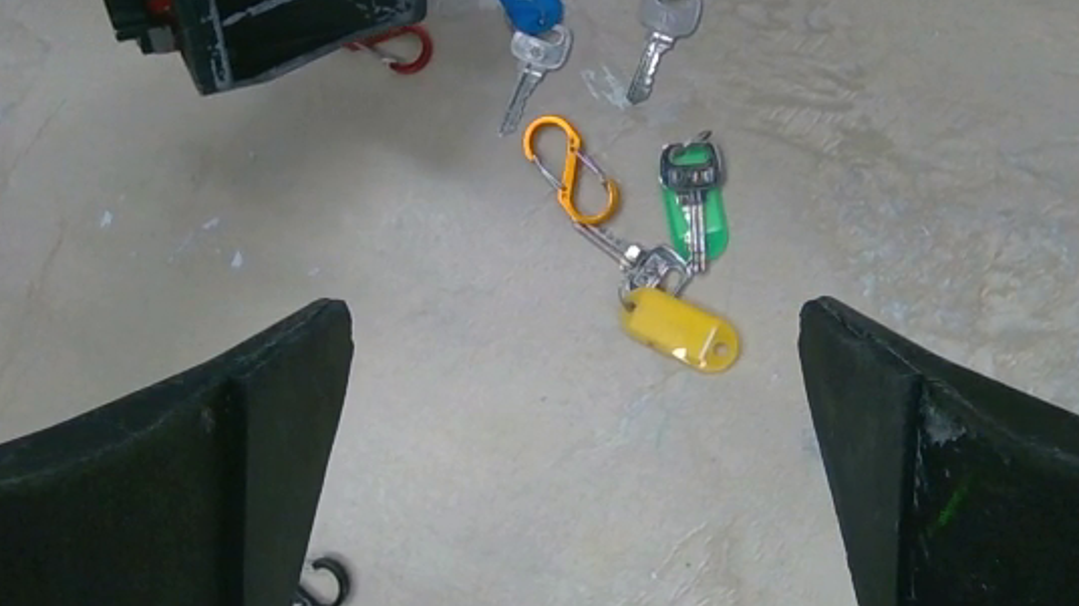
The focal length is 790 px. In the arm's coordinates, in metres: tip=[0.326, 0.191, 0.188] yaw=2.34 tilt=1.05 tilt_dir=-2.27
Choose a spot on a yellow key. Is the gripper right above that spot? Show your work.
Yellow key: at (661, 321)
Going straight down, the gripper lands at: (653, 333)
Gap right in the image ~ 0.003 m
Gap up in the image ~ 0.005 m
Image right, in the arm's axes = (cos(yaw), sin(yaw)) = (cos(2.34), sin(2.34)) = (-0.696, 0.718)
Image up, in the arm's axes = (-sin(yaw), cos(yaw)) = (-0.718, -0.696)
Move = gap right * image right + gap up * image up = 0.003 * (-0.696, 0.718) + 0.005 * (-0.718, -0.696) = (-0.006, -0.001) m
New position = tip + move = (0.326, 0.191) + (-0.006, -0.001) = (0.320, 0.190) m
Length of the move = sqrt((-0.006)**2 + (-0.001)**2) = 0.006 m
Lined up (within 0.02 m)? 0.006 < 0.02, so yes
